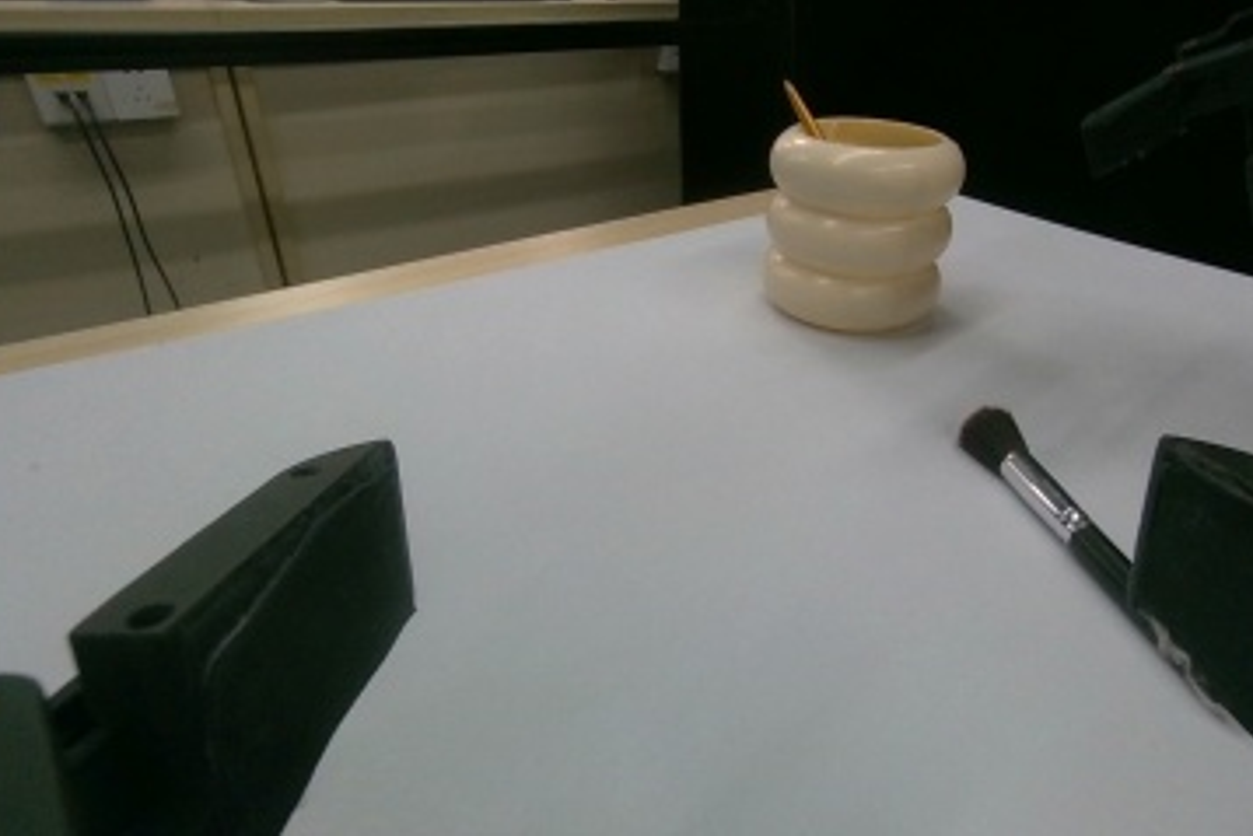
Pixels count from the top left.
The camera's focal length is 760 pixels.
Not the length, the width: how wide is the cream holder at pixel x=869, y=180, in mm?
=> Approximately 97 millimeters
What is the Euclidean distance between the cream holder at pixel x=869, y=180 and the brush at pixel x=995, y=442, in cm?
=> Approximately 15 centimeters
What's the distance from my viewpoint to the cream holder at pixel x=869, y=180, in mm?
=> Approximately 373 millimeters
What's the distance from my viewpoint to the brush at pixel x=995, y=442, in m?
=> Approximately 0.31 meters
